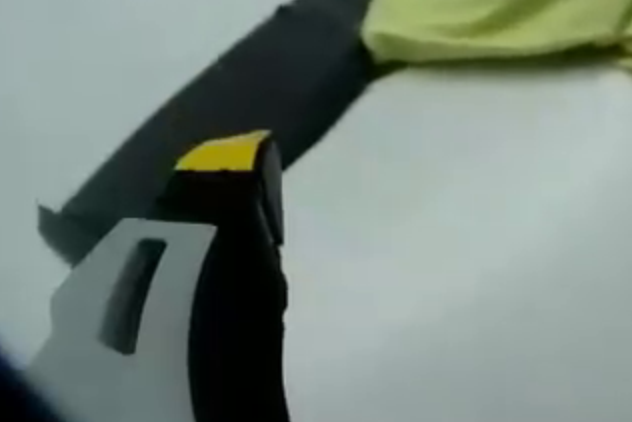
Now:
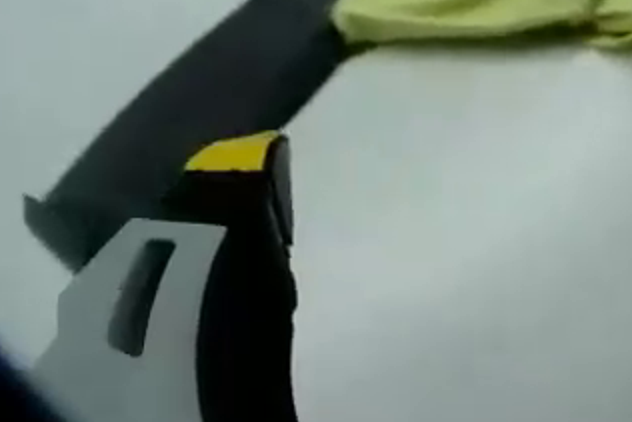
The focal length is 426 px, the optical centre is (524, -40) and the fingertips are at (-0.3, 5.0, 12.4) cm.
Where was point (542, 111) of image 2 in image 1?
[573, 131]
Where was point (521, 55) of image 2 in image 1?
[551, 76]
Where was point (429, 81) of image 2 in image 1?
[461, 101]
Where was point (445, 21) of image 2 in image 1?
[476, 41]
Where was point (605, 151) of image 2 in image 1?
out of view
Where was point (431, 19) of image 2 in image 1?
[463, 40]
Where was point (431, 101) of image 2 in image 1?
[464, 121]
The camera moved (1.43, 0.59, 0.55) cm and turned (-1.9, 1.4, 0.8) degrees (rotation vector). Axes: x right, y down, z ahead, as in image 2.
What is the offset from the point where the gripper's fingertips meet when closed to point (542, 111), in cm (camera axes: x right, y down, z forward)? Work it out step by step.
Same point in image 1: (573, 131)
Lens distortion: too large to triangulate
Depth by eye ≈ 24.9 cm
Right of the camera ≈ 1.1 cm
Down from the camera ≈ 9.2 cm
Offset = (right, down, depth) − fingertips = (1.1, 9.2, 24.9) − (-0.3, 5.0, 12.4) = (1.4, 4.2, 12.5) cm
Between the fingers? no
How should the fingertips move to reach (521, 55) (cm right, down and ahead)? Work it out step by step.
Same point in image 1: (551, 76)
Lens distortion: too large to triangulate
Depth by eye ≈ 29.2 cm
Right of the camera = (x − centre x) × depth ÷ focal length = (521 − 524) × 29.2 ÷ 426 = -0.2 cm
Down from the camera = (y − centre y) × depth ÷ focal length = (55 − (-40)) × 29.2 ÷ 426 = 6.5 cm
Offset = (right, down, depth) − fingertips = (-0.2, 6.5, 29.2) − (-0.3, 5.0, 12.4) = (0.1, 1.5, 16.8) cm
Between the fingers? no
